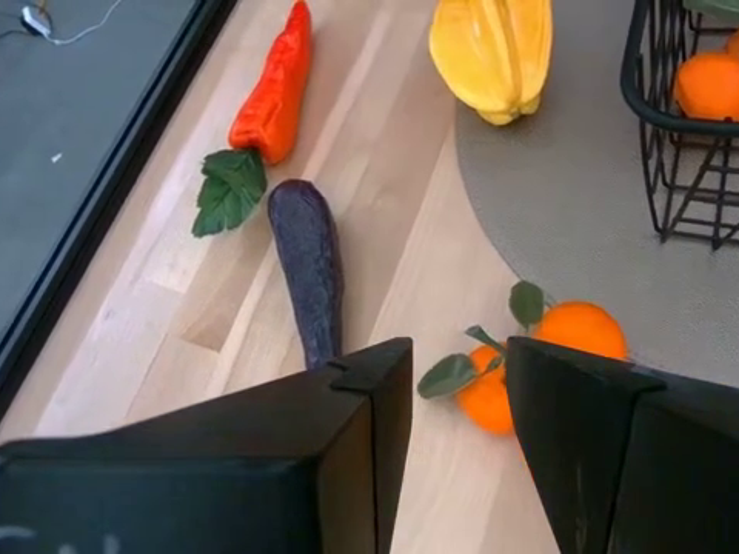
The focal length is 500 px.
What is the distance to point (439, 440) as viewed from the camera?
25.8 centimetres

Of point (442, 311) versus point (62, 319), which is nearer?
point (442, 311)

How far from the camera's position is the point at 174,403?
31.9 centimetres

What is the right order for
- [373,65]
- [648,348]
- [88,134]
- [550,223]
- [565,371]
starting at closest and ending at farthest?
[565,371]
[648,348]
[550,223]
[373,65]
[88,134]

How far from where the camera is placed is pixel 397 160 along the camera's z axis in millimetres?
346

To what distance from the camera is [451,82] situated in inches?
11.80

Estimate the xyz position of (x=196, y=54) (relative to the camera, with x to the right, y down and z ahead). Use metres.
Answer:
(-0.151, -0.195, 0.451)

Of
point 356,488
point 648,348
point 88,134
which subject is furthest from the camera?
point 88,134

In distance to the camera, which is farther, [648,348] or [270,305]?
[270,305]

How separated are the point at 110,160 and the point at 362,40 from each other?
0.743 ft

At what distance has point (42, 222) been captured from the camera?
1680mm

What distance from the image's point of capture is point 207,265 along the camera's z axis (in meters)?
0.360

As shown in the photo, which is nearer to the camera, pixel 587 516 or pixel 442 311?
pixel 587 516

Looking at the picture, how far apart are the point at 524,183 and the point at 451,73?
0.265 feet

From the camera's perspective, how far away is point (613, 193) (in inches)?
11.18

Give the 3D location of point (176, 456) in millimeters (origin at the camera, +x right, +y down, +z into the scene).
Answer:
(-14, 14, 39)

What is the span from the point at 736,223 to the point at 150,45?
84.07 inches

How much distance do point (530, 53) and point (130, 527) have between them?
31.7 centimetres

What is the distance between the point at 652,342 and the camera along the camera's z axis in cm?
24.2

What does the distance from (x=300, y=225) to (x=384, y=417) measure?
0.801ft

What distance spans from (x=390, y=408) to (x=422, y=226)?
0.251 metres

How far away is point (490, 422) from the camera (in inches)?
9.13

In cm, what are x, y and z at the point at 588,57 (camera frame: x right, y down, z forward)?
(15.2, -15.2, 33.2)
